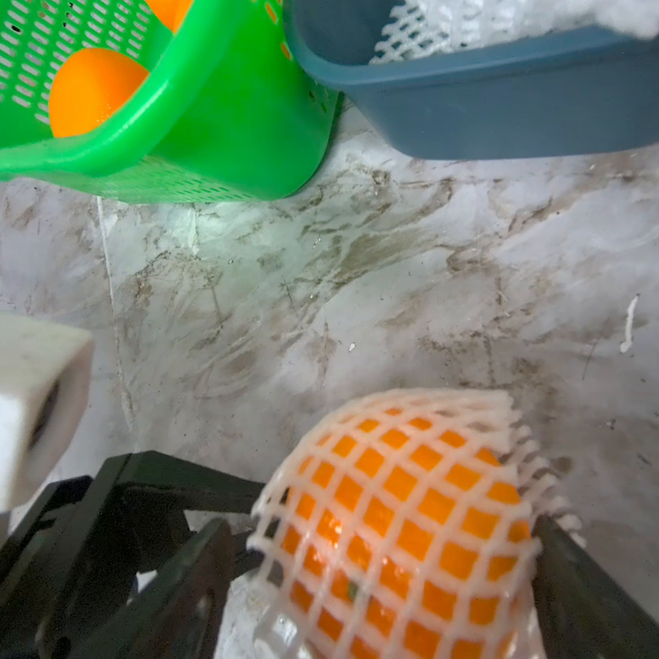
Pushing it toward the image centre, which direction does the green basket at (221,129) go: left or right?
right

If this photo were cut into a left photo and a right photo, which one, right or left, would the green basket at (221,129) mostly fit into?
left

